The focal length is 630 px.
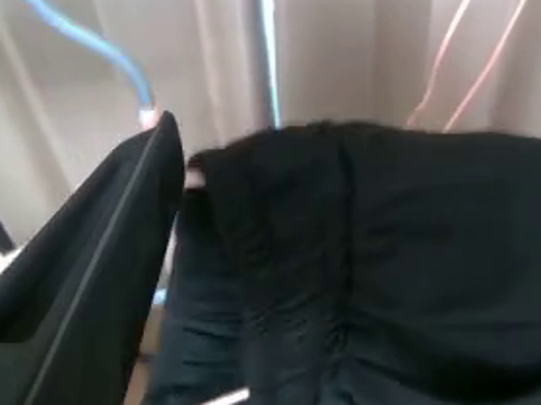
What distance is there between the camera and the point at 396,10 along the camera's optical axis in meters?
0.679

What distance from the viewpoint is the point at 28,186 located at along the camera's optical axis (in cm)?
127.0

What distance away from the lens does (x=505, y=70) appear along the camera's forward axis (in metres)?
0.699

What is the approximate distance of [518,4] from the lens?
60.5cm

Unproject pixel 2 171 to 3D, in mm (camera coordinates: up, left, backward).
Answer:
(60, 499, -1252)

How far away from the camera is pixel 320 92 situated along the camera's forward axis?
2.682 ft

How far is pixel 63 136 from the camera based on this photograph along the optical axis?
1082mm

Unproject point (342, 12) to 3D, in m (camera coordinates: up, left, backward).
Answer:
(0.222, -0.084, -0.717)

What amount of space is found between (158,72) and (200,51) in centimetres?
9.1

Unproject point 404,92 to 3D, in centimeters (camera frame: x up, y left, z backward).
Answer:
(13.7, -16.6, -75.4)

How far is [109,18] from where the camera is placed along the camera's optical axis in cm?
83.4

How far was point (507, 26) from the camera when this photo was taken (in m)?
0.635

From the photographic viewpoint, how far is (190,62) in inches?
33.89
